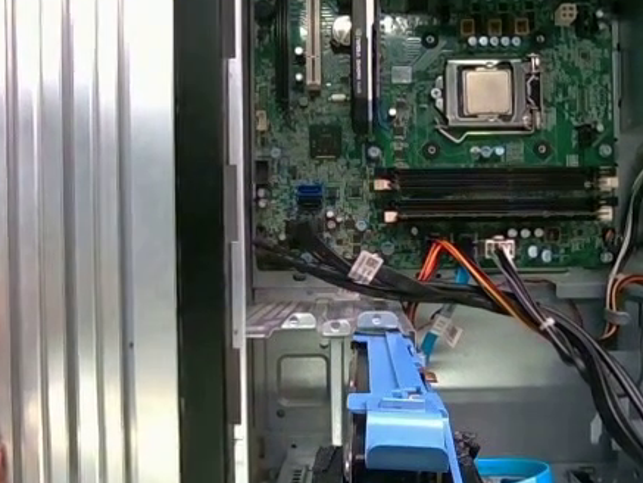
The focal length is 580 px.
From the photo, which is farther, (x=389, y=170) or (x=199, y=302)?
(x=389, y=170)

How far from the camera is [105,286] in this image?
42.1 cm

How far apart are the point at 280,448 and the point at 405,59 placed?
0.280 m

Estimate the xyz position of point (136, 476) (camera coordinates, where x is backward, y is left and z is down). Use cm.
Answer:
(-42.0, 13.1, 16.7)

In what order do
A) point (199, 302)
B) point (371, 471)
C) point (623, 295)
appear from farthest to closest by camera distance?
point (623, 295), point (199, 302), point (371, 471)

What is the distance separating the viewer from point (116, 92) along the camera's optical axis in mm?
419

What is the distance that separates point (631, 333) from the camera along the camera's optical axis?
1.177ft

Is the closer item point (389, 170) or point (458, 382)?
point (389, 170)

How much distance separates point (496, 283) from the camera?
1.142 ft

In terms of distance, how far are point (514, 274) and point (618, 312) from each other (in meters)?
0.076

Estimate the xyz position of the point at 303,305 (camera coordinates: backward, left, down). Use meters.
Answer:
(-0.341, 0.010, 0.037)

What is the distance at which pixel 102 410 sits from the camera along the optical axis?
0.422 meters

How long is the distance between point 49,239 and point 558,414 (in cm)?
38.1

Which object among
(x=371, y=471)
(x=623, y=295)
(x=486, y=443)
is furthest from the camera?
(x=486, y=443)

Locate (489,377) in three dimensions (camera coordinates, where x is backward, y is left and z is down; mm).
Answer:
(-402, -118, 96)

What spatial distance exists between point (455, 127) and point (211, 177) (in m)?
0.203

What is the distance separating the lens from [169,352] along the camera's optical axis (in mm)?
417

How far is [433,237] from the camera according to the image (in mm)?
381

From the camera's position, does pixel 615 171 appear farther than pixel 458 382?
No

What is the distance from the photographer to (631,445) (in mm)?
276

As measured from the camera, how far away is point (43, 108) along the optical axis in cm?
42.3

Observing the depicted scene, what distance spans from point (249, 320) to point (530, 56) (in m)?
0.256

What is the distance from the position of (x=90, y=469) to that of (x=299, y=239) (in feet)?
0.772
